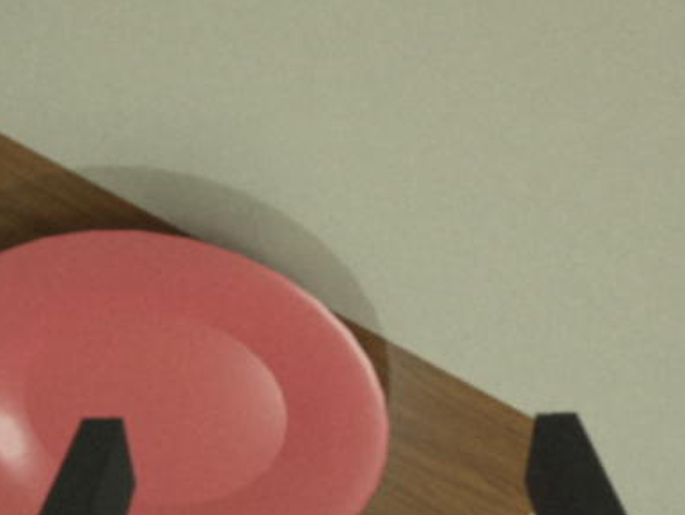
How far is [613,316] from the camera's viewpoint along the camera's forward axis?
26.3 centimetres

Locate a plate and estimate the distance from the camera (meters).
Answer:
(188,382), 0.270 meters

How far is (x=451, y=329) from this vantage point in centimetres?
26.4

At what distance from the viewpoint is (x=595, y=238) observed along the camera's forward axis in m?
0.246

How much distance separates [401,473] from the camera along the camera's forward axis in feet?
0.988

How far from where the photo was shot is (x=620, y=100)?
222 millimetres

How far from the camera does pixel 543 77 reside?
218 mm

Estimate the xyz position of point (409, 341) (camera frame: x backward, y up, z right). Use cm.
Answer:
(-26.7, -3.0, 2.3)

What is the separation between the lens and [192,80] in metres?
0.217

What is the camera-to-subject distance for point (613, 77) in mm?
219

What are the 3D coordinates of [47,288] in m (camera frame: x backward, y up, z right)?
(-0.239, -0.010, -0.095)
